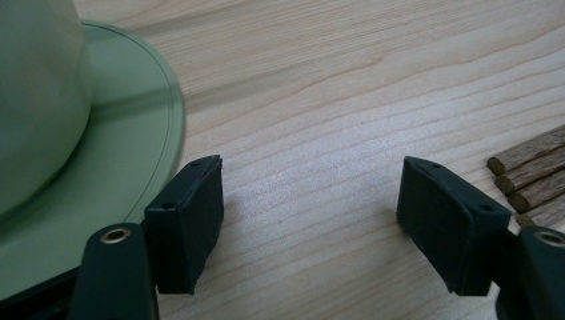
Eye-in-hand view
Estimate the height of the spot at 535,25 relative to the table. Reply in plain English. Measured up from the table, the spot at 535,25 is at 0 mm.
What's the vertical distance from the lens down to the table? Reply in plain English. The camera is 101 mm above the table.
